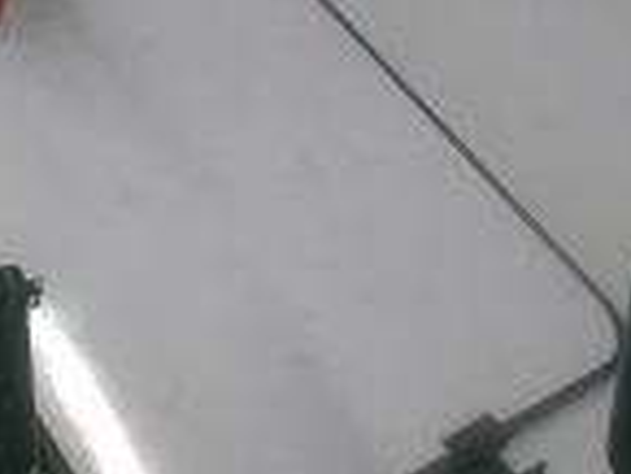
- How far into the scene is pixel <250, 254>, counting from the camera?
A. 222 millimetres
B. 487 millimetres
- A. 222 millimetres
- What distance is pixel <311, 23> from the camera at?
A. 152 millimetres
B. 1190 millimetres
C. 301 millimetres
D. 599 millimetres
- C. 301 millimetres
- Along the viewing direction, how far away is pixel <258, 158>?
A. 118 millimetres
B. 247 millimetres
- B. 247 millimetres
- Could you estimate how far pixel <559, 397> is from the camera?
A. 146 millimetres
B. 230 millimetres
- B. 230 millimetres
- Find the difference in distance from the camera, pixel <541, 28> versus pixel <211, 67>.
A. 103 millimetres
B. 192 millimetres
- A. 103 millimetres
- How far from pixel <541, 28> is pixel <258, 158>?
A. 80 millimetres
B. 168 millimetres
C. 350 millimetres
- B. 168 millimetres
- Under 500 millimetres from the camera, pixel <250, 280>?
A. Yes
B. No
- A. Yes
